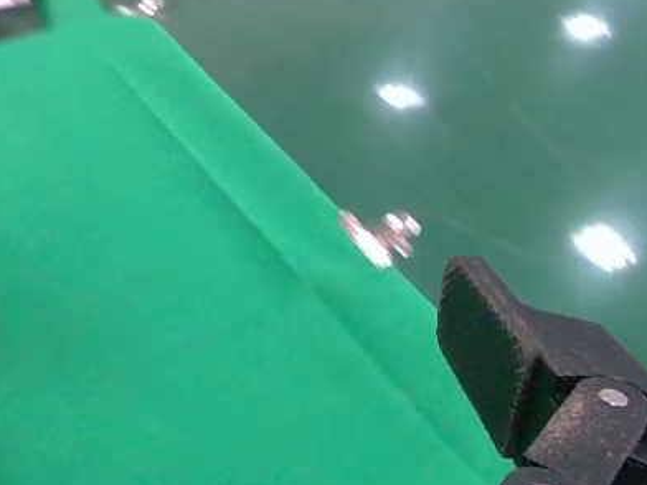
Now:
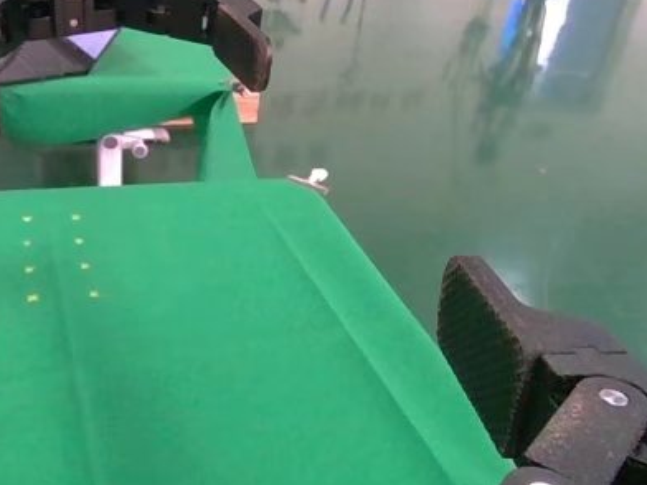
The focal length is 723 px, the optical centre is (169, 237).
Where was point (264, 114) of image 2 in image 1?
out of view
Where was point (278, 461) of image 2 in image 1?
[129, 300]
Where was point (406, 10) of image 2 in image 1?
out of view
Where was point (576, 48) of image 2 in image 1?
out of view
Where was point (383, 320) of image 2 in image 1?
[229, 137]
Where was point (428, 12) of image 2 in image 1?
out of view
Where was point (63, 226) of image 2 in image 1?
out of view
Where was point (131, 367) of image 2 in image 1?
out of view
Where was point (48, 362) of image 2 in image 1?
out of view
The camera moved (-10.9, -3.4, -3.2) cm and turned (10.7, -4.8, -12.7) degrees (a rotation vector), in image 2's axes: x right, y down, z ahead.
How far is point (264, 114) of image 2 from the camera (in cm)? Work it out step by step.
Same point in image 1: out of view, so can't triangulate
Depth: about 270.2 cm
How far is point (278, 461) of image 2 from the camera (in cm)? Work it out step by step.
Same point in image 1: (129, 300)
Lens distortion: small
Without the rotation = (129, 300) rotated by (-10.7, 4.8, 12.7) degrees = (160, 435)
Disparity in x = 160 - 278 = -118 px
Pixels from centre = 160 - 169 = -9 px
Depth = (focal length * move right - pixels from centre * move ahead) / disparity = (723 * (-10.9) - (-9) * (-3.2)) / (-118) = (-7880.7 - 28.8) / (-118) = -7909.5 / (-118) = 67.0 cm
